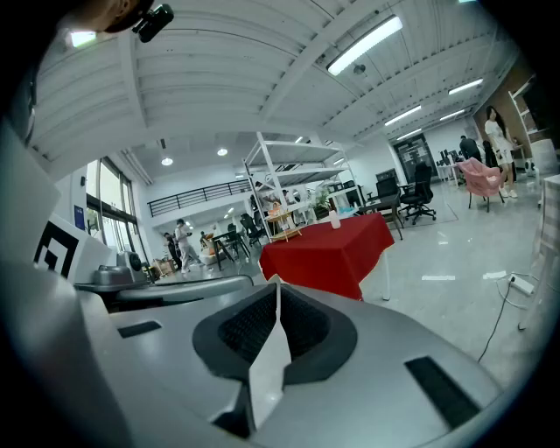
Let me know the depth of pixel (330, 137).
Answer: ~337.8 cm
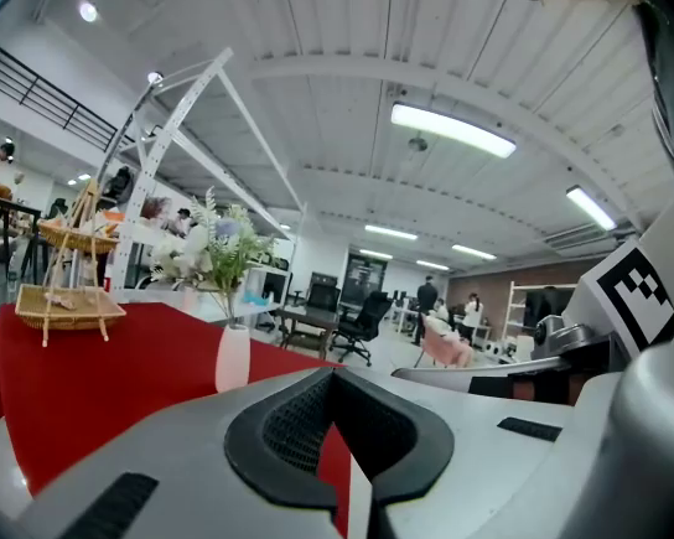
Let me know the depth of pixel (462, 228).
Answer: ~380.9 cm
